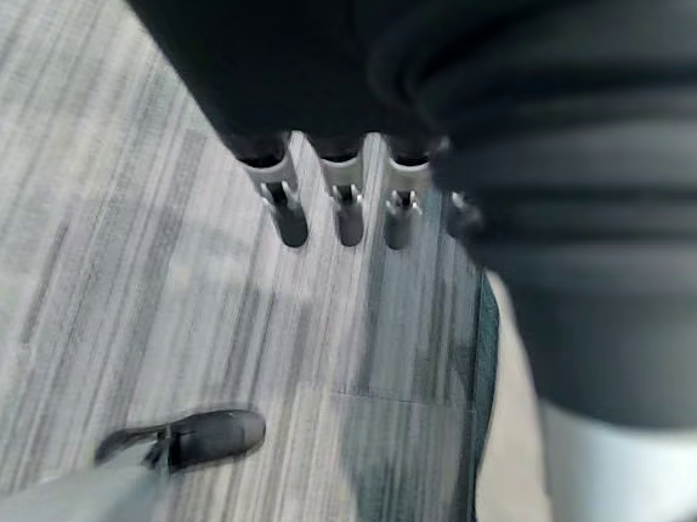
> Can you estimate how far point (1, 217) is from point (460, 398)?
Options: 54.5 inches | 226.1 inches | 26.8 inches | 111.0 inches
26.8 inches
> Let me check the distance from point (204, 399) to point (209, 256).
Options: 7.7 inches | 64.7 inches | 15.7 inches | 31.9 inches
7.7 inches
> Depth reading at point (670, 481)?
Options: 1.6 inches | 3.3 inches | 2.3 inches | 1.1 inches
2.3 inches
